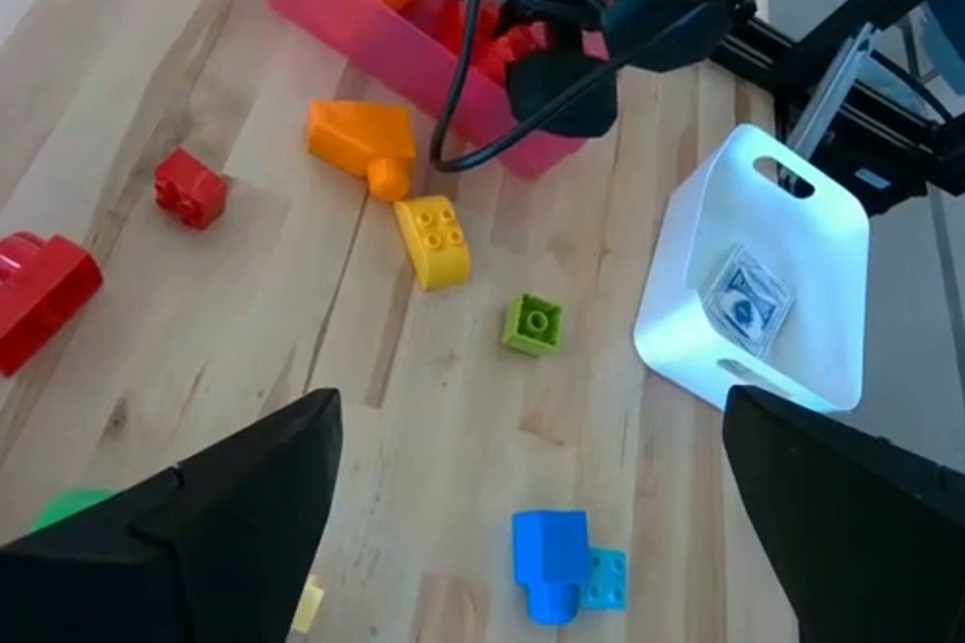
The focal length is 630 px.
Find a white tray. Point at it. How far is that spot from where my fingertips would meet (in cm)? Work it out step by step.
Where the fingertips would meet: pixel (540, 411), depth ≈ 11.0 cm
White tray: pixel (817, 239), depth ≈ 51.0 cm
Ahead = object depth - fingertip depth = 51.0 - 11.0 = 40.0 cm
Right of the fingertips ≈ 26.5 cm
Down from the fingertips ≈ -7.1 cm
Distance = sqrt(ahead^2 + right^2 + down^2) = sqrt(40.0^2 + 26.5^2 + (-7.1)^2) = 48.5 cm
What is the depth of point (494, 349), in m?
0.406
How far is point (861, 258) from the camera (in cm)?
47.0
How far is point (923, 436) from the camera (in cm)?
183.6
